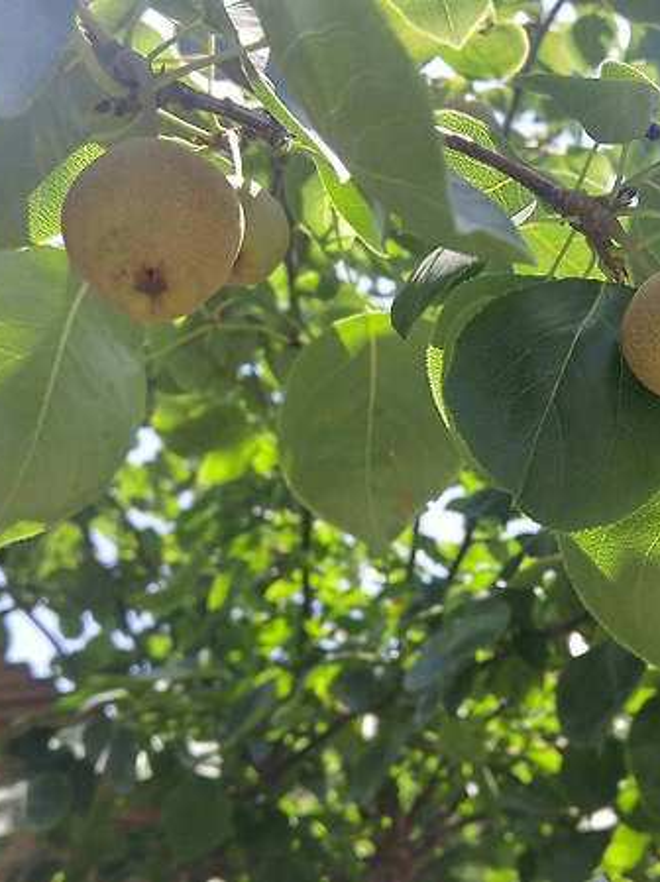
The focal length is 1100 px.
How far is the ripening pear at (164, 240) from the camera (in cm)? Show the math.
Endpoints: (152, 136), (152, 323)
Physical size ≈ 4.2 cm
Size in the image = 323 - 136 = 187 px
Depth = focal length · physical size / size in the image = 1100 · 4.2 / 187 = 24.7 cm
